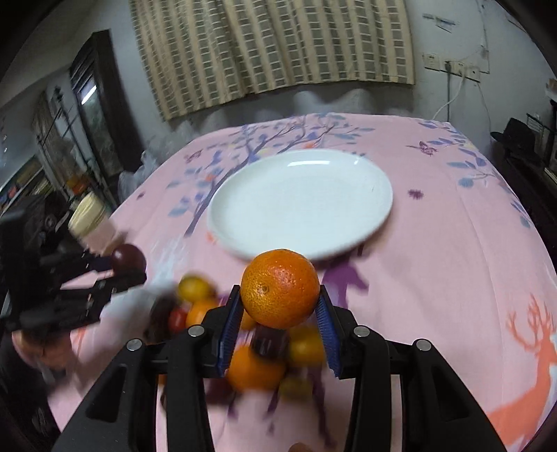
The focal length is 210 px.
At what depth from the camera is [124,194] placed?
3.353 ft

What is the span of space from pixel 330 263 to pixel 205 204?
0.250m

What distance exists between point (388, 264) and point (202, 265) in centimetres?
22.2

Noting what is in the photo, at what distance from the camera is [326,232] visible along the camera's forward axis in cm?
25.6

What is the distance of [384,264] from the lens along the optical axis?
0.677 ft

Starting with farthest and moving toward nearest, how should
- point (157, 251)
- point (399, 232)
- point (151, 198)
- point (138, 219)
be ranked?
point (151, 198) → point (138, 219) → point (157, 251) → point (399, 232)

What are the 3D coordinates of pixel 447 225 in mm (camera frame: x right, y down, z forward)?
(215, -15, 213)

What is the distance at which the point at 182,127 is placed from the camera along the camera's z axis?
119.4 centimetres

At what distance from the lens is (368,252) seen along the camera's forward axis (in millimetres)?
222

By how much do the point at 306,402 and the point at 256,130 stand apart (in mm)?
663

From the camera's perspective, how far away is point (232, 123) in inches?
43.46

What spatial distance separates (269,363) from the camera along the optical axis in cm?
13.4

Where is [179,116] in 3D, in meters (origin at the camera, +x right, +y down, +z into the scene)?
(-0.602, -0.720, 1.033)

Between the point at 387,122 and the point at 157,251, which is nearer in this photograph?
the point at 157,251

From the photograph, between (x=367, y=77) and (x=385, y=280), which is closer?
(x=385, y=280)

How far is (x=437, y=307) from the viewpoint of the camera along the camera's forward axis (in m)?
0.155

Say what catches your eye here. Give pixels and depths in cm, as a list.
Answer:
- orange (280,289): 10.0 cm
- worktop (453,264): 17.7 cm
- white plate (299,201): 31.0 cm

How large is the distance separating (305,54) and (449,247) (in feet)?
3.151
